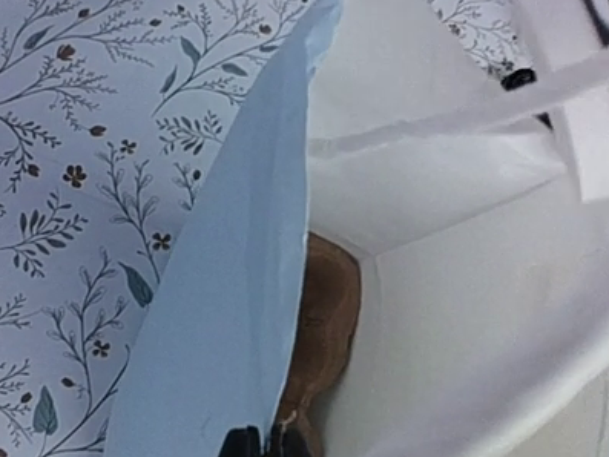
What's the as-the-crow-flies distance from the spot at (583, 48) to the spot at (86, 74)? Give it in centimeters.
About 36.4 cm

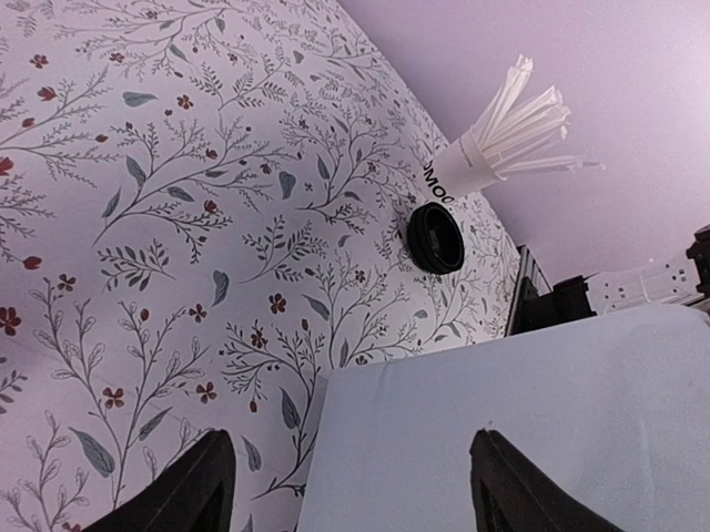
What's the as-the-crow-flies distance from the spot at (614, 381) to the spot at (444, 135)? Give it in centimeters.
About 63.0 cm

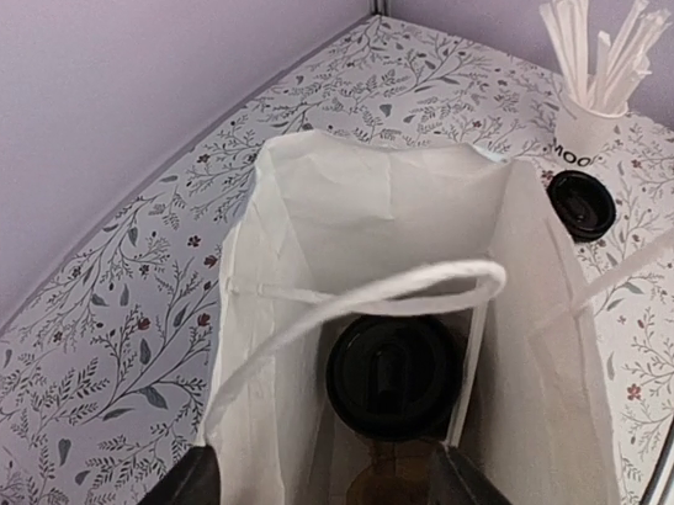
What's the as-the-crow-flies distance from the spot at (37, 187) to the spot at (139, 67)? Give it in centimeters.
About 20.6 cm

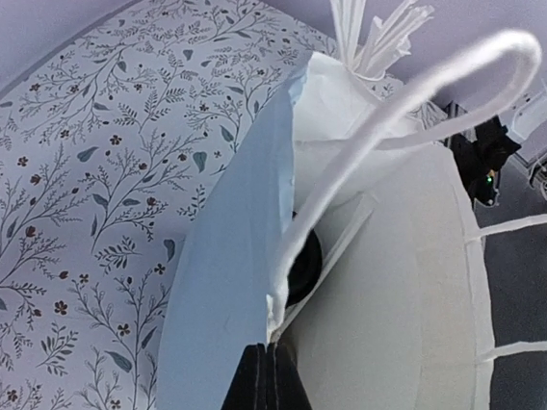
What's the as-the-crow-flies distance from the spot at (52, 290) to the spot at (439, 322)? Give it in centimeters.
About 38.5 cm

